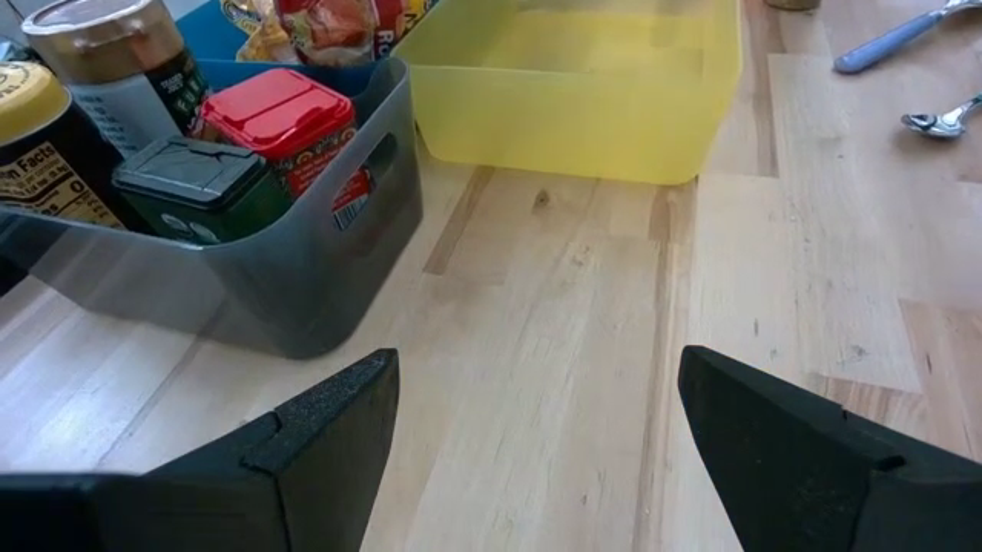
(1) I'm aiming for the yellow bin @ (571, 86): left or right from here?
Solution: right
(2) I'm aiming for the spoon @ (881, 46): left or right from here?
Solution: right
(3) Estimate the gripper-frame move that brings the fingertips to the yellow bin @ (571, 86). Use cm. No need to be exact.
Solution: 3 cm right, 6 cm up, 17 cm forward
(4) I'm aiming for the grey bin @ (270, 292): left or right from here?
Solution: left
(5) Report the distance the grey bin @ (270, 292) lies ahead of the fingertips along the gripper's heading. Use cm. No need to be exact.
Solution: approx. 8 cm
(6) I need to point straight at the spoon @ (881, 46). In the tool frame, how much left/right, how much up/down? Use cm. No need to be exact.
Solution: 26 cm right, 9 cm up
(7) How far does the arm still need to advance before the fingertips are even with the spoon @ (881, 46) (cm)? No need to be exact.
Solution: approx. 28 cm
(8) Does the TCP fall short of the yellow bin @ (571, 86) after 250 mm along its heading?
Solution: no
